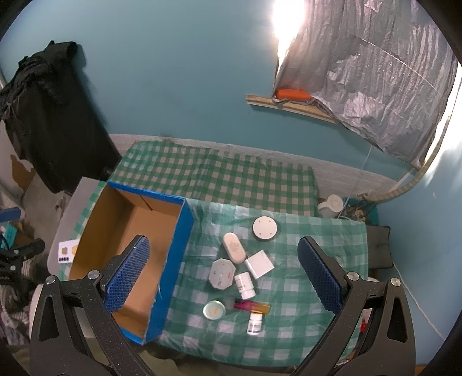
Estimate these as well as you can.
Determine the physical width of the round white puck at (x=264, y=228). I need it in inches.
2.3
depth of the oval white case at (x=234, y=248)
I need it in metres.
0.376
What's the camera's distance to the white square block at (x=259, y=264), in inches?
14.0
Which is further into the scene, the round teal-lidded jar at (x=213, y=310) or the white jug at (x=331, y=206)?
white jug
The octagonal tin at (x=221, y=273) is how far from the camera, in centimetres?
35.2
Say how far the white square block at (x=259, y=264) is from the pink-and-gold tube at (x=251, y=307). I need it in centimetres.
10.0
